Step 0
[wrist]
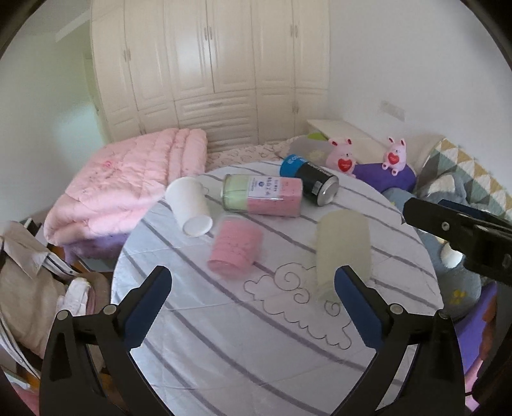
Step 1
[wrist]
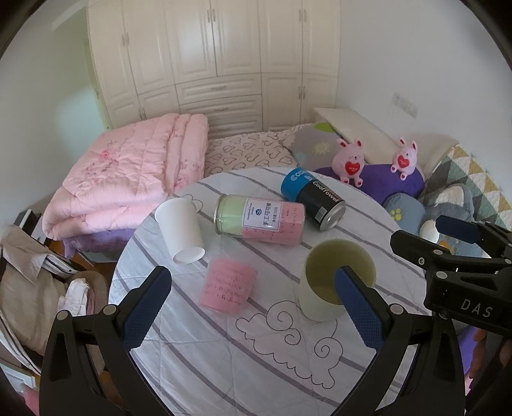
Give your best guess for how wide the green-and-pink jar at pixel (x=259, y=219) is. 5.9 cm.
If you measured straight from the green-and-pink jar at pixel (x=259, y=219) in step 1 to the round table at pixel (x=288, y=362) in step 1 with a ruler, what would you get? 19.8 cm.
